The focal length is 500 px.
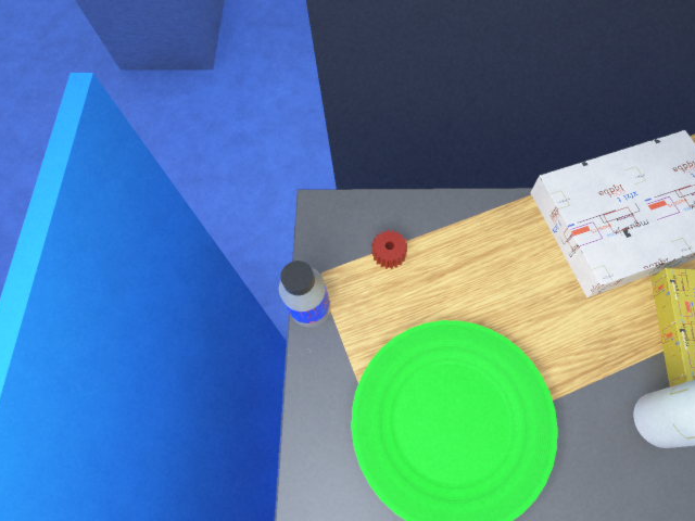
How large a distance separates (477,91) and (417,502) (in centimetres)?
74.9

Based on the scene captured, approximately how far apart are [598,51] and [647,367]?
1.947 ft

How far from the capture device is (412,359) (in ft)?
1.667

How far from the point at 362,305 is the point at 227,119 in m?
1.279

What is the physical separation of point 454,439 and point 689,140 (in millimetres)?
442

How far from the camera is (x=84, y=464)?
0.441 metres

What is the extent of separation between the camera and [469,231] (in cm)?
57.2

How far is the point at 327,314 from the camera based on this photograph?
535 mm

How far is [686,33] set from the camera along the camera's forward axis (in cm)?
78.6

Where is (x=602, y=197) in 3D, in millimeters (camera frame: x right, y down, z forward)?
(285, -71, 535)

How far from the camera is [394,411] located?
1.621ft

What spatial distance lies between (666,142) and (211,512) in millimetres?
793

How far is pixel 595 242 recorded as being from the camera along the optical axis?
51.3cm

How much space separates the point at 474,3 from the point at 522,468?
26.30 inches

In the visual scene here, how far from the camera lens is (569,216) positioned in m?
0.528

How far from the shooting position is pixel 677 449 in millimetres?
465

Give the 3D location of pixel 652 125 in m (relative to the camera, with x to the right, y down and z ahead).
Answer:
(0.643, -0.286, 1.001)

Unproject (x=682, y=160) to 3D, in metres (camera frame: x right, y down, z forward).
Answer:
(0.388, -0.116, 0.547)
